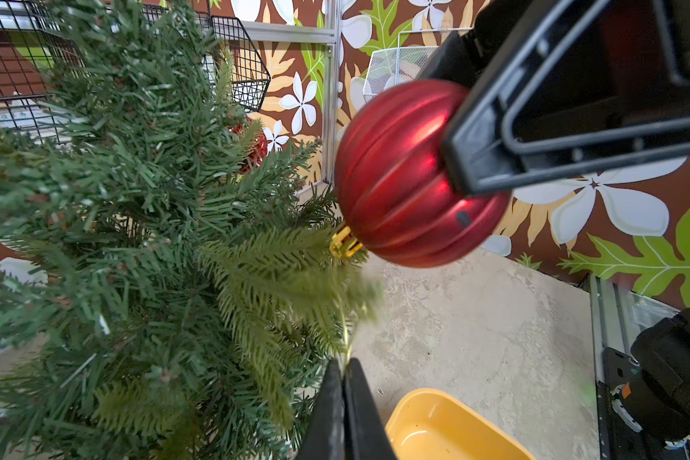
Question: fingers -> the faceted red ornament @ (408, 216): lateral, vertical, depth?
Answer: right by 1.7 centimeters, then up by 5.6 centimeters, then forward by 0.3 centimeters

Question: Depth to the yellow tray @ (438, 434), please.
Answer: ~32.9 centimeters

Question: Should the hand be moved left or right to match up with the yellow tray?
Answer: right

Question: For the gripper to line up with the yellow tray, what vertical move in the tool frame is needed?
Answer: down by 27.6 centimeters

